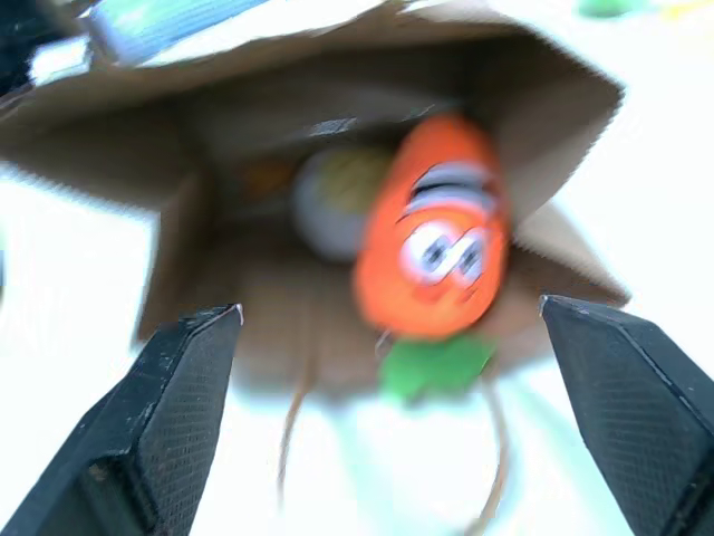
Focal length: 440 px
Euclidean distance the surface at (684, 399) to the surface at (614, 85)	115 mm
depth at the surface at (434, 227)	168 mm
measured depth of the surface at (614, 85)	138 mm
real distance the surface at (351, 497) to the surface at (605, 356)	136 mm
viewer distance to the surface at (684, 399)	60 mm
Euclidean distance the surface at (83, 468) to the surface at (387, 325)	136 mm
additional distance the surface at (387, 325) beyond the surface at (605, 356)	103 mm
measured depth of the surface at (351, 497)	179 mm
